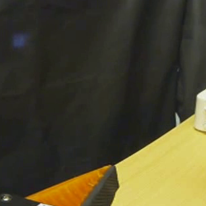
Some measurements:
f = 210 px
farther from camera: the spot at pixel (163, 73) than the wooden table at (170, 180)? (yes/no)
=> Yes.
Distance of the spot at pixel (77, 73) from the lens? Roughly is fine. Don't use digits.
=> Six hundred fifty-three millimetres.
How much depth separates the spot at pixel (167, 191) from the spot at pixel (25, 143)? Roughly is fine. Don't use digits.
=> Two hundred fourteen millimetres.
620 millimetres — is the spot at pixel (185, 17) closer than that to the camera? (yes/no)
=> No.
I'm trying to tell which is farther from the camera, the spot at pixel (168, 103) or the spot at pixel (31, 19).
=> The spot at pixel (168, 103).
